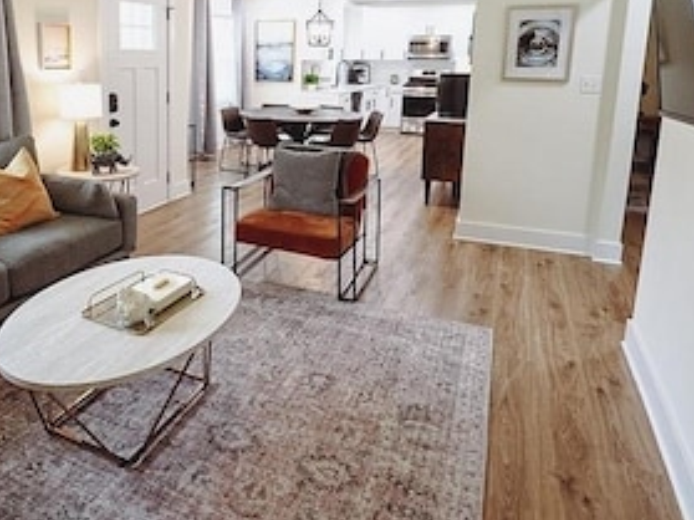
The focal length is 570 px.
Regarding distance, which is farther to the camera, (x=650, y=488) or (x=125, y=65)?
(x=125, y=65)

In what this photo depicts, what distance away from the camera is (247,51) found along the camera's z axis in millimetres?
8470

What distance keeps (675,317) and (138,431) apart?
2.10 metres

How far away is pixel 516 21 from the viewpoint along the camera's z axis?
13.8 ft

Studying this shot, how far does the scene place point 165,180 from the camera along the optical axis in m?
5.12

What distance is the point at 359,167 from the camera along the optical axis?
338cm

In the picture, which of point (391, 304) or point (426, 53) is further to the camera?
point (426, 53)

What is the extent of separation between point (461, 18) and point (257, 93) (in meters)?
3.91

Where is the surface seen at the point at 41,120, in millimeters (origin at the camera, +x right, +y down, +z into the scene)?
(-2175, -974, 3545)

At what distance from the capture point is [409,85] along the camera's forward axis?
984cm

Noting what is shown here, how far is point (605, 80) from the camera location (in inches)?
166

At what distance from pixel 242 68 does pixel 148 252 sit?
549 centimetres

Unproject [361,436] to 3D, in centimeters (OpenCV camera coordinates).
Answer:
(1, 63, 236)

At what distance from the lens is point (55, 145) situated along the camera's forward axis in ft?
12.1

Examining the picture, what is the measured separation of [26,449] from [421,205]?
4335mm

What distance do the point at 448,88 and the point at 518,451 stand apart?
4.07 metres

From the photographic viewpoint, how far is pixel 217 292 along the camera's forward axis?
222 centimetres

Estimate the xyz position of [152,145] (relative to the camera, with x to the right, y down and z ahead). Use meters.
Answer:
(-1.79, -1.05, 4.85)

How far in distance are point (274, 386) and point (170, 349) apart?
82 centimetres

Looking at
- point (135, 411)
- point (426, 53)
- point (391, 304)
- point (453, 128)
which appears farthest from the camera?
point (426, 53)

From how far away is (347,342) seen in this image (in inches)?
118

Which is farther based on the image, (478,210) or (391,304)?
(478,210)

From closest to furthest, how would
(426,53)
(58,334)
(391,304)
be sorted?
(58,334) → (391,304) → (426,53)
